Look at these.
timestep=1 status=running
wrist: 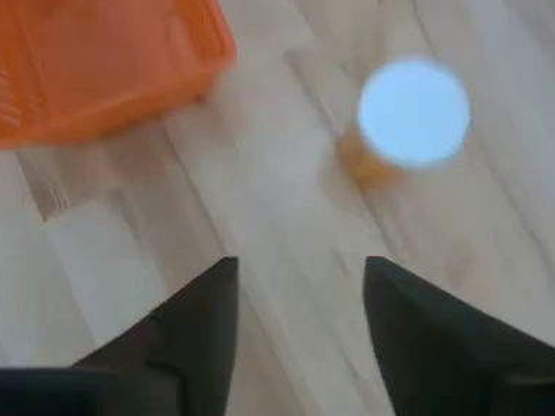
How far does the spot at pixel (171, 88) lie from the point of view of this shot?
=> 19.8 centimeters.
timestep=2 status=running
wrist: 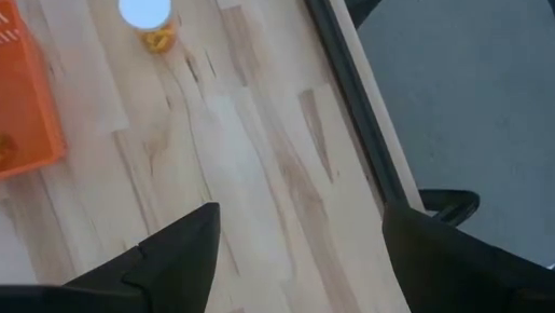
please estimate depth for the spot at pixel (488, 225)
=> 130.6 centimeters.
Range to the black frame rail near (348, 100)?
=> 38.8 centimeters.
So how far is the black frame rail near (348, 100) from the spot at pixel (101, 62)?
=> 26.6 centimeters.
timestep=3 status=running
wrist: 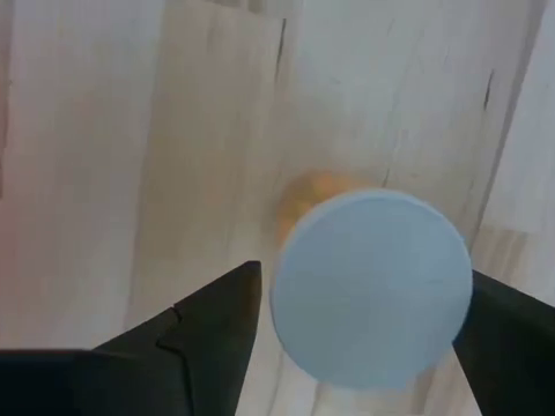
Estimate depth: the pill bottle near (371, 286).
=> 7.9 centimeters.
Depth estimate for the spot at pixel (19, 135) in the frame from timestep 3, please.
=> 13.2 centimeters.
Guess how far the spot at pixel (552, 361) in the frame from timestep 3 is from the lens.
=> 5.7 centimeters.
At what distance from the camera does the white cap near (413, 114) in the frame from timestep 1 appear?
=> 18.6 centimeters.
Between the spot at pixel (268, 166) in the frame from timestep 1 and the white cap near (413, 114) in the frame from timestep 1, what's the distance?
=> 8.8 centimeters.
